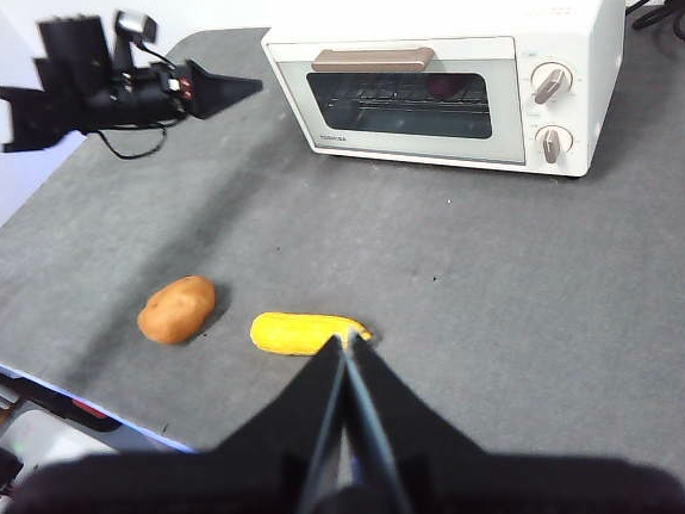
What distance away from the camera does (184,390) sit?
1.970 ft

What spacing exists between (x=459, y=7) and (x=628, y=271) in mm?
307

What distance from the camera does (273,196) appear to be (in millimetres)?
753

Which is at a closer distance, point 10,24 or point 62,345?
point 62,345

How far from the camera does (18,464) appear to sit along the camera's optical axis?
0.596 m

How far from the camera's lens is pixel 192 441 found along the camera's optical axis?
0.560 meters

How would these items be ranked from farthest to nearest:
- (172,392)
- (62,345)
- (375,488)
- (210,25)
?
(210,25)
(62,345)
(172,392)
(375,488)

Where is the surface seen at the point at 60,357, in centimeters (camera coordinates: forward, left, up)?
(69.0, 35.7, -12.6)

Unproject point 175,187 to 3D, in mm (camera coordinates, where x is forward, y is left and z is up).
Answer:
(835, 259, 107)

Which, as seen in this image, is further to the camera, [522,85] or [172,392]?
[172,392]

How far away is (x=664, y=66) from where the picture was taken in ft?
2.200

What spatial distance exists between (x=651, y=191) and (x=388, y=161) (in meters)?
0.312

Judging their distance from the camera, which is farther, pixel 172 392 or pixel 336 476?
pixel 172 392

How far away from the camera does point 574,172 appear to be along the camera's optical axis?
0.575 m

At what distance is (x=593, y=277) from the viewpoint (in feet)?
1.734

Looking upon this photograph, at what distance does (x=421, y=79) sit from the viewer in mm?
574

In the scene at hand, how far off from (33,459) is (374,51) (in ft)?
1.881

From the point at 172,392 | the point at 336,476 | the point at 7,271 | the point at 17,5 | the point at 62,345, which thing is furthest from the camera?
the point at 17,5

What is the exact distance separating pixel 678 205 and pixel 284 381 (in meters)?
0.444

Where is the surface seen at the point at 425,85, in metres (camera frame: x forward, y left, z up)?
(0.576, -0.090, 0.186)

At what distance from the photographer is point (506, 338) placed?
0.519 meters

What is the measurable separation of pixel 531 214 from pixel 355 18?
28.9 cm

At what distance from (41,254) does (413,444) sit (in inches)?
35.03
